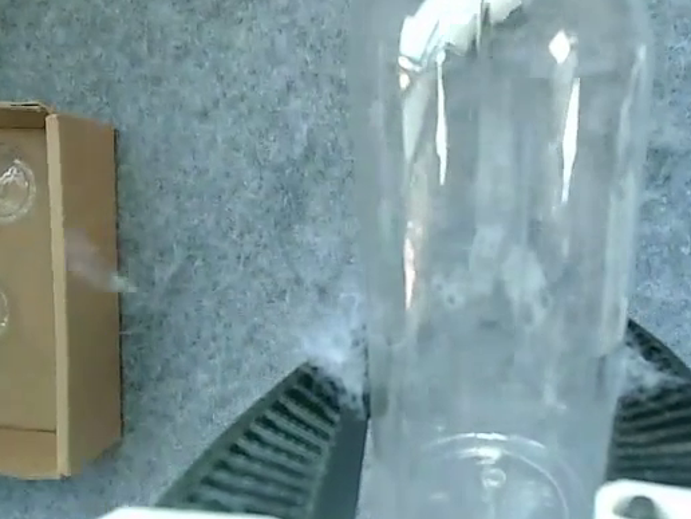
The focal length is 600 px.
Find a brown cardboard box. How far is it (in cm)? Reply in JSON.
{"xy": [74, 289], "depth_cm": 29.4}
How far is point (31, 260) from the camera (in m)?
0.30
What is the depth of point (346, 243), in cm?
28.0
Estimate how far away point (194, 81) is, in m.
0.28
